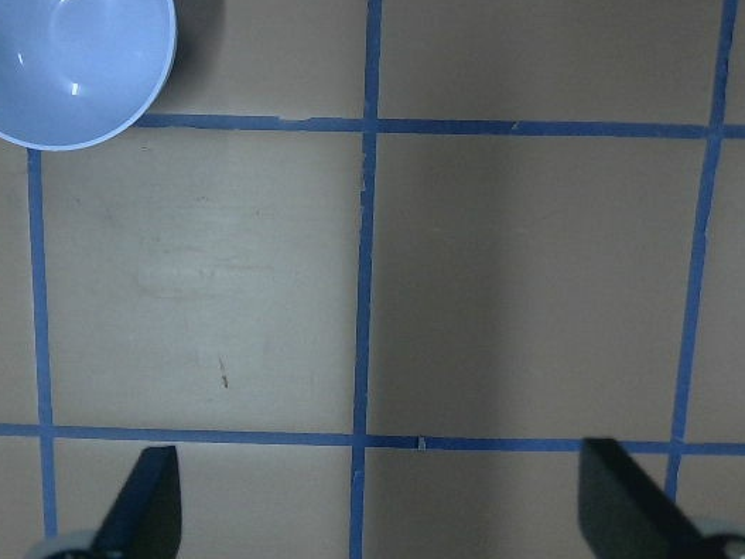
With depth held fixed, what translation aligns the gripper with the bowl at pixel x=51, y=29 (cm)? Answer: 20.0 left, then 15.5 up
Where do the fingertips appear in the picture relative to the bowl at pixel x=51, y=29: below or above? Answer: below
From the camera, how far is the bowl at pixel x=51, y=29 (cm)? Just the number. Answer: 44.6
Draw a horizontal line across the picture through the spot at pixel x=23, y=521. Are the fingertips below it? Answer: no
